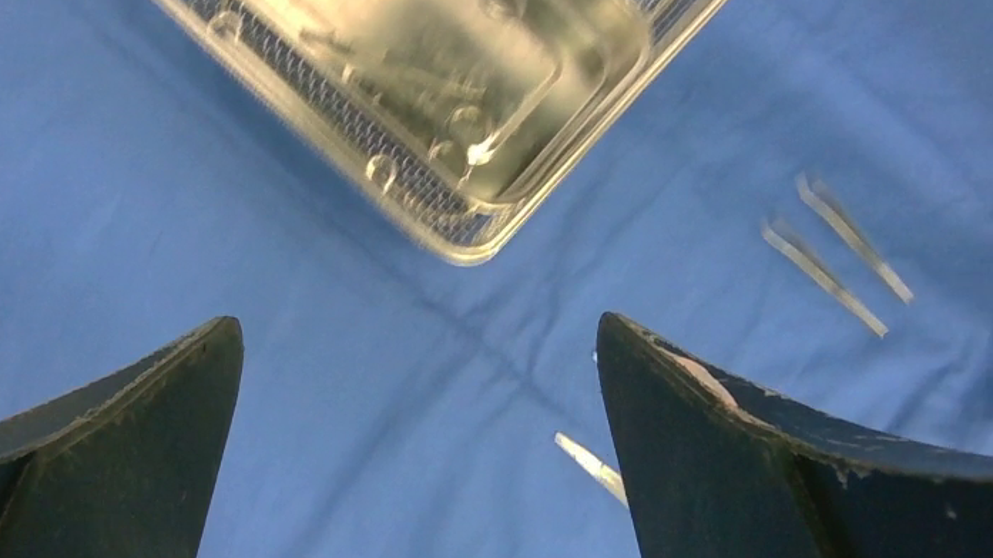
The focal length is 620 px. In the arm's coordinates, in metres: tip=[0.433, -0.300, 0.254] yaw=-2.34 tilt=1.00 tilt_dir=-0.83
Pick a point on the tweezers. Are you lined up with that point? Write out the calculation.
Tweezers: at (777, 235)
Spot straight below the gripper: (386, 324)
Error right in the image ~ 0.264 m
Error up in the image ~ 0.057 m
Image right, in the arm's axes = (cos(yaw), sin(yaw)) = (cos(-2.34), sin(-2.34)) = (-0.696, -0.718)
Image up, in the arm's axes = (-sin(yaw), cos(yaw)) = (0.718, -0.696)
Move = error right * image right + error up * image up = 0.264 * (-0.696, -0.718) + 0.057 * (0.718, -0.696) = (-0.143, -0.229) m
New position = tip + move = (0.433, -0.300) + (-0.143, -0.229) = (0.290, -0.529) m
Distance to move = sqrt((-0.143)**2 + (-0.229)**2) = 0.270 m
Lined up (within 0.02 m)? 0.270 >= 0.02, so no
